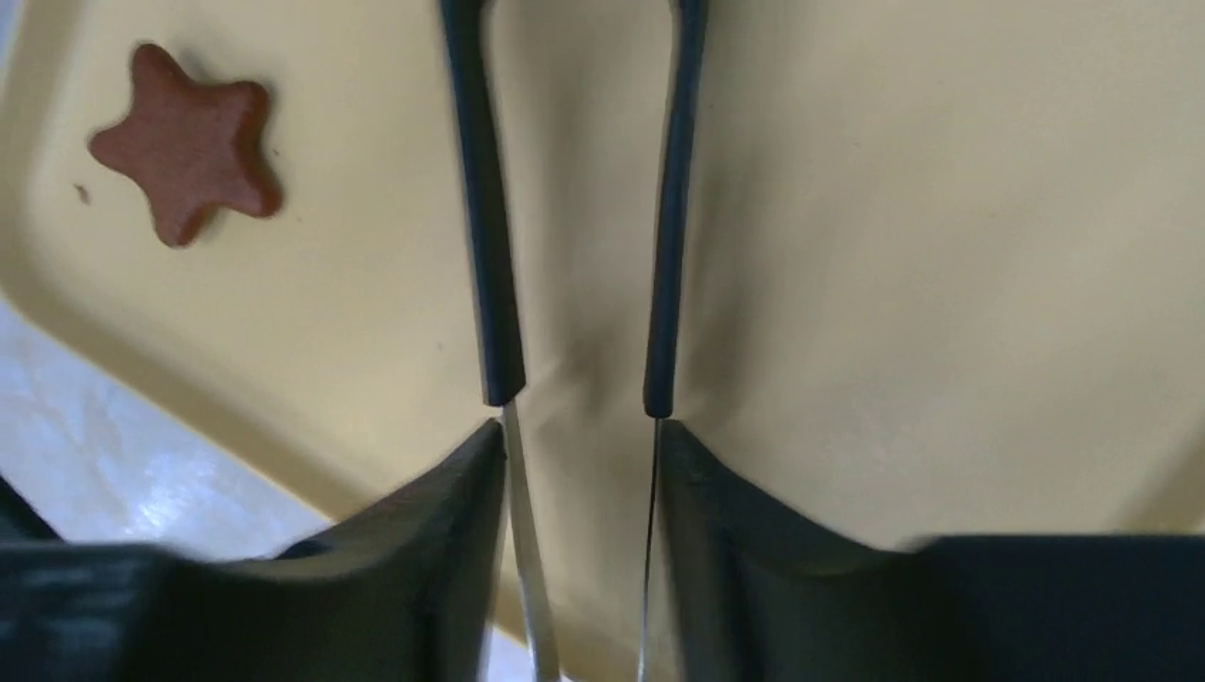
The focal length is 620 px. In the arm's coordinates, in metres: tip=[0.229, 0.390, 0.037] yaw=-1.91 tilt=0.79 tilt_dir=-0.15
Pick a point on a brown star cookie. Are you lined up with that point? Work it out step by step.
Brown star cookie: pixel (182, 145)
Spot straight below the gripper: (596, 418)
Gap right in the image ≈ -0.107 m
Gap up in the image ≈ 0.070 m
Image right, in the arm's axes = (cos(yaw), sin(yaw)) = (cos(-1.91), sin(-1.91)) = (-0.333, -0.943)
Image up, in the arm's axes = (-sin(yaw), cos(yaw)) = (0.943, -0.333)
Move = gap right × image right + gap up × image up = -0.107 × (-0.333, -0.943) + 0.070 × (0.943, -0.333) = (0.102, 0.078) m
Target = tip + move = (0.229, 0.390) + (0.102, 0.078) = (0.331, 0.468) m
Length of the move = √(0.102² + 0.078²) = 0.128 m
Lined up (within 0.02 m)? 0.128 ≥ 0.02, so no
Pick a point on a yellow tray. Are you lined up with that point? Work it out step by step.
Yellow tray: pixel (942, 372)
Spot straight below the gripper: (596, 418)
Gap right in the image ≈ 0.083 m
Gap up in the image ≈ 0.014 m
Image right, in the arm's axes = (cos(yaw), sin(yaw)) = (cos(-1.91), sin(-1.91)) = (-0.333, -0.943)
Image up, in the arm's axes = (-sin(yaw), cos(yaw)) = (0.943, -0.333)
Move = gap right × image right + gap up × image up = 0.083 × (-0.333, -0.943) + 0.014 × (0.943, -0.333) = (-0.014, -0.083) m
Target = tip + move = (0.229, 0.390) + (-0.014, -0.083) = (0.215, 0.307) m
Length of the move = √((-0.014)² + (-0.083)²) = 0.084 m
Lined up (within 0.02 m)? 0.084 ≥ 0.02, so no
